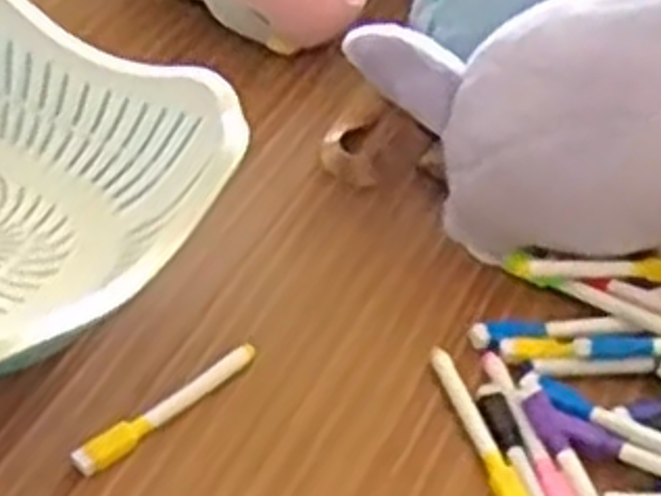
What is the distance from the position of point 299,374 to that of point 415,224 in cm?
14.9

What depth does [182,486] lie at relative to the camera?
61.8 cm

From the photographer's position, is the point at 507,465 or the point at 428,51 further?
the point at 428,51

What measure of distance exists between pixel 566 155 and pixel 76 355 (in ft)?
0.94

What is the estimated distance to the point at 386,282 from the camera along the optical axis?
29.28 inches

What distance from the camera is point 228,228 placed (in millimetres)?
759

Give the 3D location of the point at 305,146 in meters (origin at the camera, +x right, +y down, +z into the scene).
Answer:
(-0.016, -0.066, 0.831)

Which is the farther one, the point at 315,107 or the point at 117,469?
the point at 315,107

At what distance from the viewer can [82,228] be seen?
726 millimetres

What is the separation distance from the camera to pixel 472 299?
73.2cm

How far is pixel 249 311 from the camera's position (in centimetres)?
71.1

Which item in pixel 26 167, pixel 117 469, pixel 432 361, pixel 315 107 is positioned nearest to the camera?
pixel 117 469

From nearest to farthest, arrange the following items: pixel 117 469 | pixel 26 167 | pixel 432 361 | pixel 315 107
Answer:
pixel 117 469
pixel 432 361
pixel 26 167
pixel 315 107

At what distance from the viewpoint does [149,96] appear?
74.3cm

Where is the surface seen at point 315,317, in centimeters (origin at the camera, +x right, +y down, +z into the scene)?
(-0.8, 3.9, 71.3)

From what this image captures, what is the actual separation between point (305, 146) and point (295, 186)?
0.04 meters

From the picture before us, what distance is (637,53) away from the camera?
27.36 inches

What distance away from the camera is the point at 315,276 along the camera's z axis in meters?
0.74

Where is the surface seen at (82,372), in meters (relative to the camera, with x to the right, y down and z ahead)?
(-0.129, 0.065, 0.662)

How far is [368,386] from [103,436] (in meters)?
0.14

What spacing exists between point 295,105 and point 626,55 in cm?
25.0

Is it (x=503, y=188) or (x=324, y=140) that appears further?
(x=324, y=140)

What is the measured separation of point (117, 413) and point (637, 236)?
316mm
